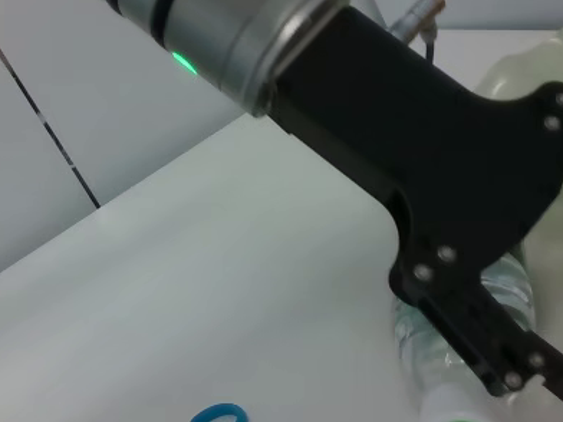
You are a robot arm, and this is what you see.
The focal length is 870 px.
I need to know if the surface at (48, 42) is closer than 180cm to the camera.
yes

Estimate the distance that separates the surface at (46, 38) and the surface at (109, 348).
35.2cm

The surface at (105, 204) and the surface at (28, 267): distance?
10.1cm

Tell me the distance from the viewpoint to the surface at (109, 348).
58.1cm

Check whether the surface at (557, 300) lies at a greater depth than the surface at (46, 38).
no

